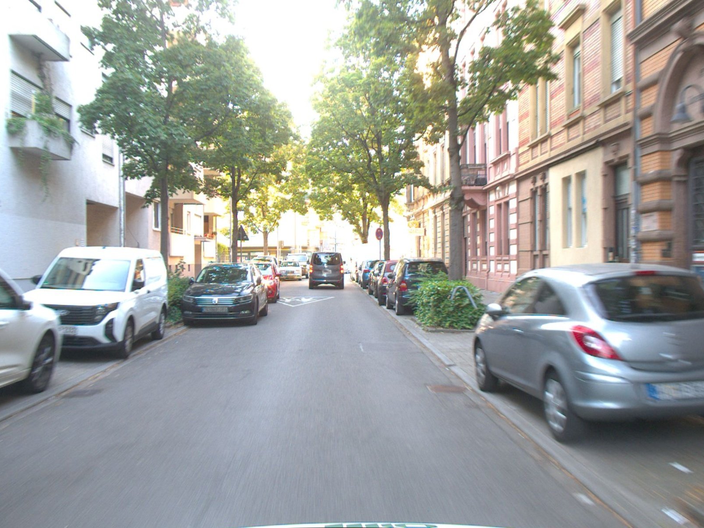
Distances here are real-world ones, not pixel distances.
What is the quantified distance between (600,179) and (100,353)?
12.3 metres

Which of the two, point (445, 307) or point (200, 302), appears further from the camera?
point (200, 302)

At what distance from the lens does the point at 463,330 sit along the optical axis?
1543 centimetres

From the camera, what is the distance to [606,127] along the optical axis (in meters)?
17.2

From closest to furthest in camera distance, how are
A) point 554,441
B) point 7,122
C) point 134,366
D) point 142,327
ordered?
1. point 554,441
2. point 134,366
3. point 142,327
4. point 7,122

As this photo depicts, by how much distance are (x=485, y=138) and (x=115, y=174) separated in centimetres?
1556

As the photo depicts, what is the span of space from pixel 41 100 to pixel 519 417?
17.9 m

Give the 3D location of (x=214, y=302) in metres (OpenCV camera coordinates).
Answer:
(-3.25, 0.88, 16.81)

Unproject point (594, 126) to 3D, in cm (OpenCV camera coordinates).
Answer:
(615, -334, 1809)

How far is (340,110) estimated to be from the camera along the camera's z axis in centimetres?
3673

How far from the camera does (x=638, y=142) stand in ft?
50.1

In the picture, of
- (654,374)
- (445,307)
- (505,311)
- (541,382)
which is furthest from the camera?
(445,307)

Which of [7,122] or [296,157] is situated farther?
[296,157]

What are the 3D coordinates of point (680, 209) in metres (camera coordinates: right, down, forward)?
(6.59, -1.05, 14.33)

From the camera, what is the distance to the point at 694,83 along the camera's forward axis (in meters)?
13.6

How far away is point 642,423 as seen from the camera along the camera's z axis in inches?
229

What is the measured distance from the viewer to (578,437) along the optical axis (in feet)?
19.7

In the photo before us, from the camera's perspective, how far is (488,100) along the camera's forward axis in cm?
1687

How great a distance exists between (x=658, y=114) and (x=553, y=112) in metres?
7.07

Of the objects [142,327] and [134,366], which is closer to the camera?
[134,366]

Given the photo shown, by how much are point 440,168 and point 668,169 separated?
27.7 m

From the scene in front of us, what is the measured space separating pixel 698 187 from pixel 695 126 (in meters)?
1.22

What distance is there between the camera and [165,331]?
14729 mm
